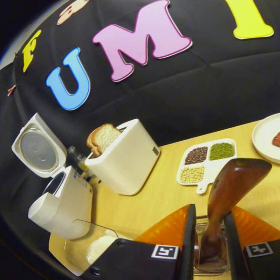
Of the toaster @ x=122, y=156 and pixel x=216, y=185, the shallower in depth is pixel x=216, y=185.
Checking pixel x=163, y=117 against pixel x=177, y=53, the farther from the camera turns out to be pixel x=163, y=117.
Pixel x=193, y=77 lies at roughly 477 millimeters from the camera.
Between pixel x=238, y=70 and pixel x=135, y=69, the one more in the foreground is pixel x=238, y=70.
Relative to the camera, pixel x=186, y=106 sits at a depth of 552 millimeters.
